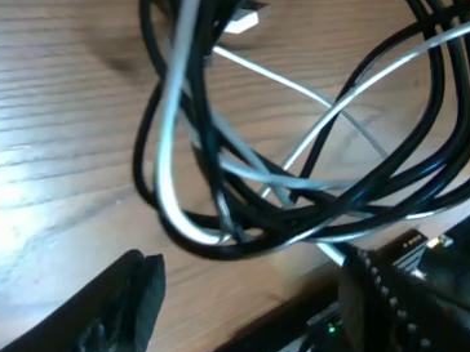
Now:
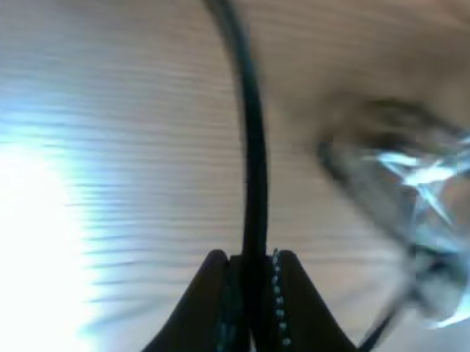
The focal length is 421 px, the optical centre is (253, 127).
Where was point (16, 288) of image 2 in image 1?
out of view
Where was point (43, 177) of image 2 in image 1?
out of view
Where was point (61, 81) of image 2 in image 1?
out of view
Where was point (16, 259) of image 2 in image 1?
out of view
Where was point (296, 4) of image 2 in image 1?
out of view
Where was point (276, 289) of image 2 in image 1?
on the gripper
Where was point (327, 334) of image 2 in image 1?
on the gripper
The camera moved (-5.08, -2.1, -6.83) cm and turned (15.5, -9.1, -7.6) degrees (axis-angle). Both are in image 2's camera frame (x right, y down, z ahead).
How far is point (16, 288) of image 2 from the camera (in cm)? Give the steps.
Same point in image 1: out of view, so can't triangulate
Depth ≈ 19.5 cm
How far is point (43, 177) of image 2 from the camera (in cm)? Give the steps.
Same point in image 1: out of view, so can't triangulate
Depth ≈ 18.3 cm
